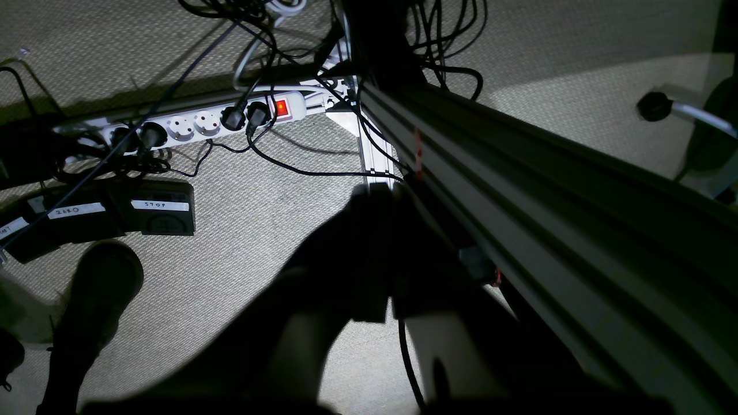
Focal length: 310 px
Operator: Estimate the camera's range to point [308, 90].
A: 17.3 inches
B: 5.4 inches
C: 9.7 inches
Robot: A: 17.3 inches
Operator: what depth is point [255, 70] at
A: 17.9 inches
B: 5.5 inches
C: 9.9 inches
Robot: A: 17.9 inches
Operator: What's the depth to the white power strip at [202, 120]?
A: 17.4 inches
B: 9.1 inches
Robot: A: 17.4 inches
Operator: Give me the direct distance from point [177, 115] to the white power strip at [202, 120].
A: 1.2 inches
B: 2.5 inches
C: 4.9 inches
Robot: A: 1.2 inches
Operator: Depth estimate for point [208, 120], please.
A: 47.8 inches
B: 17.5 inches
C: 28.9 inches
D: 79.0 inches
Robot: B: 17.5 inches
Operator: Can you tell how far point [177, 115] is from the camera?
A: 25.4 inches
B: 7.8 inches
C: 11.6 inches
D: 17.2 inches
Robot: D: 17.2 inches
